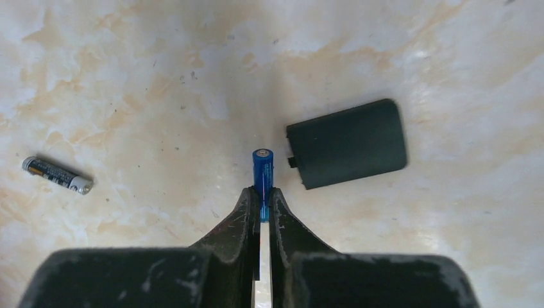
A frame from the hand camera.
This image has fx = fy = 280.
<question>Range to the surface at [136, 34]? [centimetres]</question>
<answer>14.2 centimetres</answer>
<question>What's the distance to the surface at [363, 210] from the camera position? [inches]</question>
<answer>6.4 inches</answer>
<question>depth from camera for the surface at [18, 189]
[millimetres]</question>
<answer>199 millimetres</answer>
